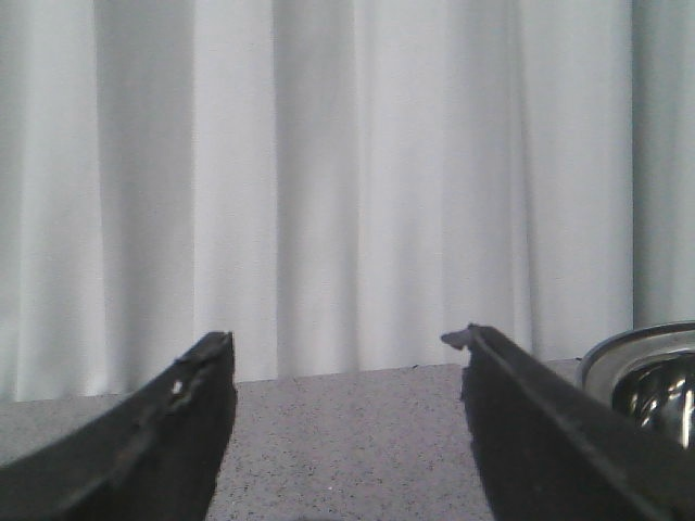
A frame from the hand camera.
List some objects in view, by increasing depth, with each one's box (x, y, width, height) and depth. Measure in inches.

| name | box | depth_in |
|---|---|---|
| shiny metal bowl | [578, 321, 117, 127] | 13.1 |
| white curtain | [0, 0, 695, 399] | 23.9 |

